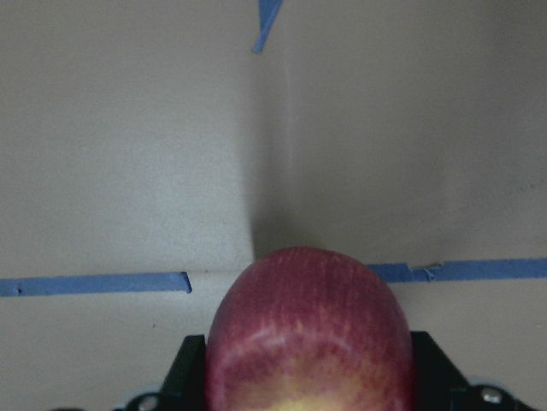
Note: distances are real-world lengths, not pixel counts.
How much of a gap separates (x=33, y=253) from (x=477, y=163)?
207mm

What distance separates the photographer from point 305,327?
11.7 centimetres

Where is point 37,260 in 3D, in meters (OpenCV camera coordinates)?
(-0.117, 0.027, 0.195)

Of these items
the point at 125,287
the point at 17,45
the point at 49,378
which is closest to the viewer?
the point at 17,45

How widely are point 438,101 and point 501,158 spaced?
36mm

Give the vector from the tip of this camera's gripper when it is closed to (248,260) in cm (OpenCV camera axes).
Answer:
(-2.4, -3.2, 2.5)

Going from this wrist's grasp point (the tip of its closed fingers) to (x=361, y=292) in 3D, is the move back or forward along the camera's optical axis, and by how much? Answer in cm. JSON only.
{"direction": "back", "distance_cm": 2.9}

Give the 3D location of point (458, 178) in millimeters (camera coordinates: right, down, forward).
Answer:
(76, -11, 166)

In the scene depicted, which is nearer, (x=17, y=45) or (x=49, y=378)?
(x=17, y=45)

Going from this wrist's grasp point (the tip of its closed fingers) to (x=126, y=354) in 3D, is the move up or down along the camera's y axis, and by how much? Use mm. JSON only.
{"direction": "down", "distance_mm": 20}

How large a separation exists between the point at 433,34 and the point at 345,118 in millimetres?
45

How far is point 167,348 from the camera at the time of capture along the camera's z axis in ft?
0.669

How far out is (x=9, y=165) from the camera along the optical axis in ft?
0.595

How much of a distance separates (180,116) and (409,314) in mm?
137

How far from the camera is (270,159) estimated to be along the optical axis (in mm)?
170

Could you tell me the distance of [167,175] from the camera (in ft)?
0.579

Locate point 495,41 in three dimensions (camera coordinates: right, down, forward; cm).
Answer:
(8.3, -6.2, 15.0)

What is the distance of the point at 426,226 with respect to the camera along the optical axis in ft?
0.568

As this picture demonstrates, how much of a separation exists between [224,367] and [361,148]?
0.328 ft

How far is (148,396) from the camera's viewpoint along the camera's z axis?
0.352 feet

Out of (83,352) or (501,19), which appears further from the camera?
(83,352)

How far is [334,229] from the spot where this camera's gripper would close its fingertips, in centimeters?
5.2

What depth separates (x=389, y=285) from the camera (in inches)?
7.19

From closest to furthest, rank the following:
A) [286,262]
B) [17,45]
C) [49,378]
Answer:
[286,262]
[17,45]
[49,378]

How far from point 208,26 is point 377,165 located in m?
0.088

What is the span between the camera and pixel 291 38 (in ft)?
0.510
